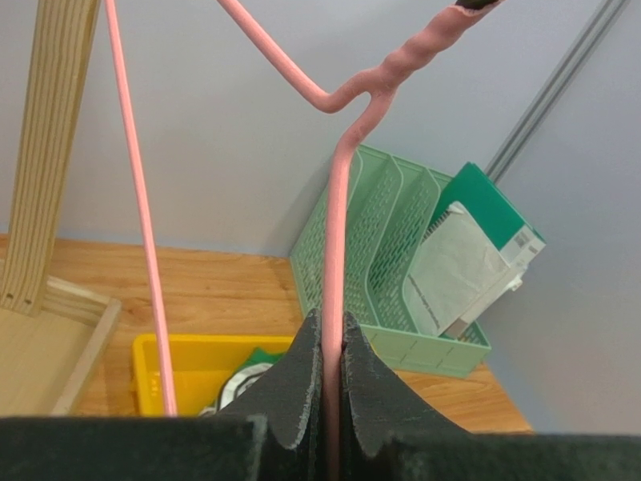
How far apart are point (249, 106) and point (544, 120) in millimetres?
604

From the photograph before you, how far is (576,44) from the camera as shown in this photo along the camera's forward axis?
969 millimetres

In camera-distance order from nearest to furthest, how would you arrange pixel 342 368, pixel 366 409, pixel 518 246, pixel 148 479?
pixel 148 479 → pixel 366 409 → pixel 342 368 → pixel 518 246

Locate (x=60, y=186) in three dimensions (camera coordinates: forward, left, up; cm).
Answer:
(57.3, 28.3, 5.9)

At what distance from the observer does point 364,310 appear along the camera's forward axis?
881 mm

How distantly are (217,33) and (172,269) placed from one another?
377 mm

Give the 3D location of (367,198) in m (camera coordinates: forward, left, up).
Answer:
(0.933, -0.085, 0.075)

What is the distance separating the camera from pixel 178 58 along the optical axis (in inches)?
28.36

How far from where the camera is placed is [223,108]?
0.79m

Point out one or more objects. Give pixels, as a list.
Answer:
- hanger (335, 202)

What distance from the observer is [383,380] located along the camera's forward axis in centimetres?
9.4

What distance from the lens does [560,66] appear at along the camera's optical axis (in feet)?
3.24

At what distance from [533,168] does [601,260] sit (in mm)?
235

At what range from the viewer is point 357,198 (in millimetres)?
924

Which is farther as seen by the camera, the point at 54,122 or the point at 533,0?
the point at 533,0

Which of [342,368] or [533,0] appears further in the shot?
[533,0]

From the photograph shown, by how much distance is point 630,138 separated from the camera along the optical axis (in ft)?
2.93

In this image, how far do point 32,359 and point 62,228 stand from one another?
0.25 m
